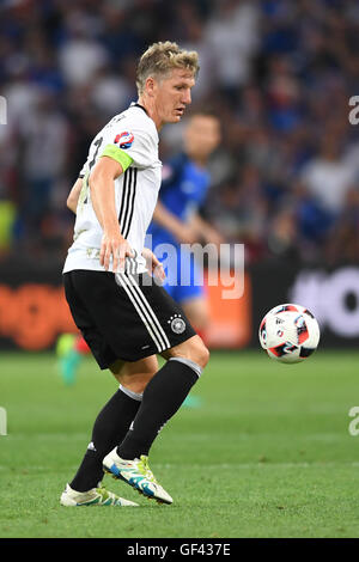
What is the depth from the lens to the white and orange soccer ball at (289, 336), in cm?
1141.4
